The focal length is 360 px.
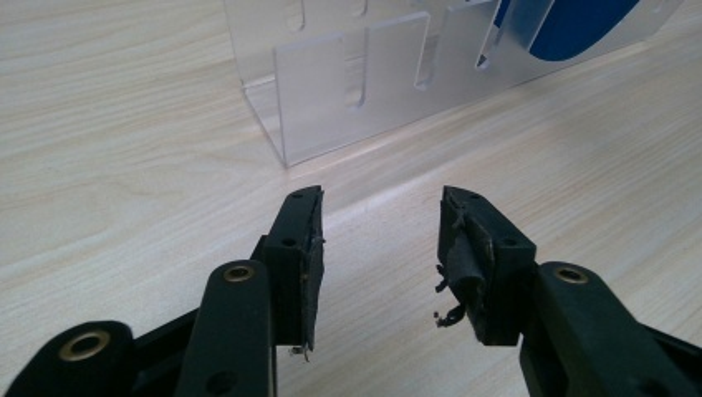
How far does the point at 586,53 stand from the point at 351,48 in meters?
0.193

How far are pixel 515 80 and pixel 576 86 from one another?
48mm

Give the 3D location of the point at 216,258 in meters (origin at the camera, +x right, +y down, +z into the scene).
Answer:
(-0.057, 0.025, 0.152)

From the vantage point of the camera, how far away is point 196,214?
0.162 m

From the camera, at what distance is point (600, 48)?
0.246 m

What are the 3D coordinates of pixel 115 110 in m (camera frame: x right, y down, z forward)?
(-0.127, -0.048, 0.192)

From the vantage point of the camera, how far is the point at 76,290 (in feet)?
0.459

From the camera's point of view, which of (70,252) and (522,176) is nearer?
(70,252)

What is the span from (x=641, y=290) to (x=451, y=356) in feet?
0.314

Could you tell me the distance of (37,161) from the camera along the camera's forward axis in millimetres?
171

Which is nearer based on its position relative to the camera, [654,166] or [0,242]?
[0,242]

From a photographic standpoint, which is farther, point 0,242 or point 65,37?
point 65,37

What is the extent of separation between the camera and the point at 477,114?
0.697 feet

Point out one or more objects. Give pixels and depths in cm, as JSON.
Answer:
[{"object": "rack", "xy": [331, 91], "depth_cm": 14.9}]

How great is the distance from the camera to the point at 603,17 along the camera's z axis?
16.3 centimetres

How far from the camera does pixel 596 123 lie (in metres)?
0.217

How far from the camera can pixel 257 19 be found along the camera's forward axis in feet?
0.585

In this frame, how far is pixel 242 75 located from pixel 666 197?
0.783 ft
